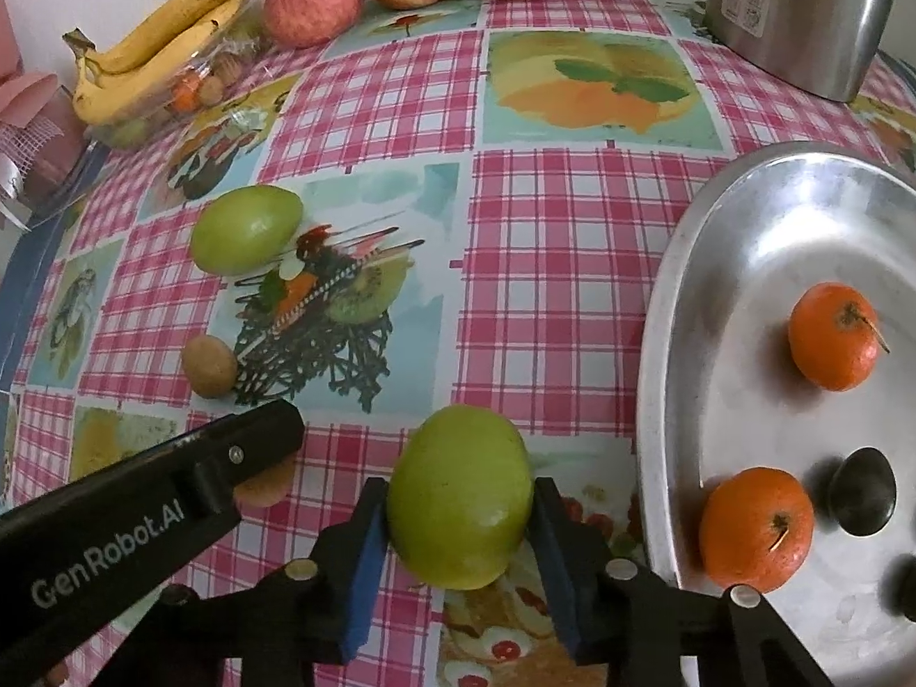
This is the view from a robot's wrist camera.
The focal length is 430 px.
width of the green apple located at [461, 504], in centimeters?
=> 3.7 cm
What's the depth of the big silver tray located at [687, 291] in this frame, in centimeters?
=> 10.7 cm
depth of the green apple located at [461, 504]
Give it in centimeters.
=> 9.8 cm
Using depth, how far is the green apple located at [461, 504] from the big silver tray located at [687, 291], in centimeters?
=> 8.5 cm
